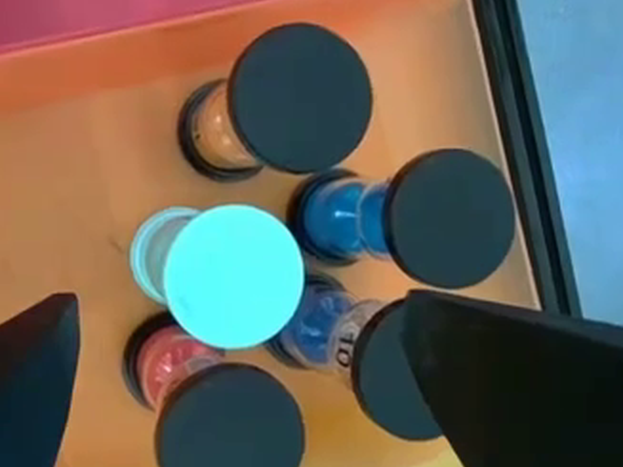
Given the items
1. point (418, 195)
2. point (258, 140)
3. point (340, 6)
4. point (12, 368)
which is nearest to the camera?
point (12, 368)

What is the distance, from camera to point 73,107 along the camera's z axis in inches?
10.11

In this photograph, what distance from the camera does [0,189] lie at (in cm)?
24.8

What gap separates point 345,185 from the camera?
28.2 centimetres

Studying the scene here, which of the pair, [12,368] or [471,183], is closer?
[12,368]

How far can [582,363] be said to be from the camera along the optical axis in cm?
7.6

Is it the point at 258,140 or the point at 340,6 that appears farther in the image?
the point at 340,6

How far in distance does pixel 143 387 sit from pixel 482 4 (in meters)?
0.242

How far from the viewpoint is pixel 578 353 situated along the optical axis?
0.254 ft

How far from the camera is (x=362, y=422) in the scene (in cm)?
29.4

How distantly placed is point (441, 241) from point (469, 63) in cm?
9.0

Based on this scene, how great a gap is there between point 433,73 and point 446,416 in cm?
21.6

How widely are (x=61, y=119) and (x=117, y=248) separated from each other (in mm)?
63

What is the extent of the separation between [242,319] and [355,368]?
1.68 inches

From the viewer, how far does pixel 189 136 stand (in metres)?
0.270

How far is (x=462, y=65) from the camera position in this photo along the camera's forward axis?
270mm

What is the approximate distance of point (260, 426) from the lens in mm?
191

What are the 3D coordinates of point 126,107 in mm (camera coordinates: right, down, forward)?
(-83, -56, 266)

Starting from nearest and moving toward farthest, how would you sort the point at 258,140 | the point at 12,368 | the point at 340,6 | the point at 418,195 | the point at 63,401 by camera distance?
the point at 12,368, the point at 63,401, the point at 258,140, the point at 418,195, the point at 340,6

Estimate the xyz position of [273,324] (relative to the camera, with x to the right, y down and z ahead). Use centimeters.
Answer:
(-1.2, 2.8, 19.4)

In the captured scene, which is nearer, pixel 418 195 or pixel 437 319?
pixel 437 319

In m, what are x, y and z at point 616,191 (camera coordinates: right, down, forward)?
(0.653, -0.094, 1.500)
